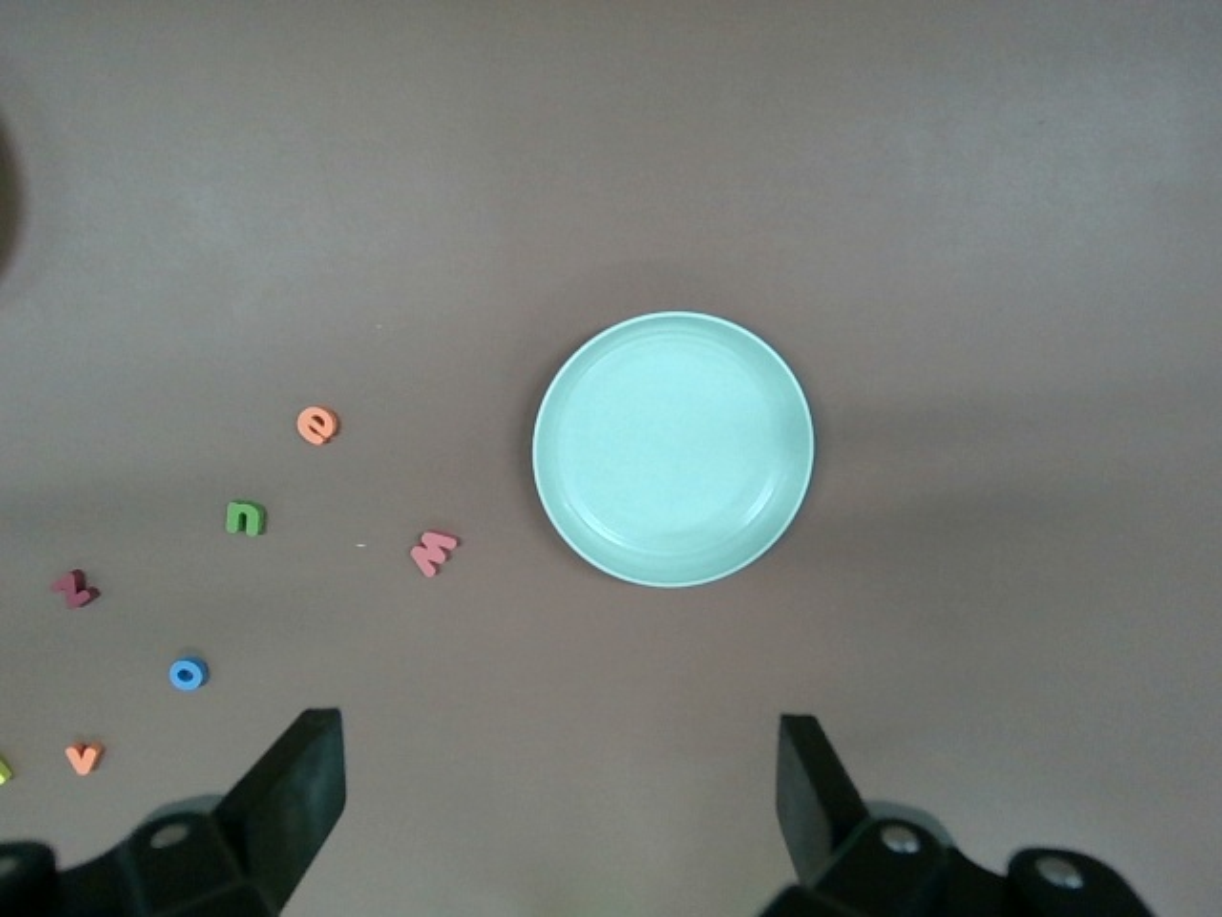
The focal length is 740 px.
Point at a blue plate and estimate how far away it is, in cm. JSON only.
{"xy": [673, 428], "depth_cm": 53.8}
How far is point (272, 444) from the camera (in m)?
0.535
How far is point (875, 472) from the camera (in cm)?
55.5
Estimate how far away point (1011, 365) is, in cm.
54.0
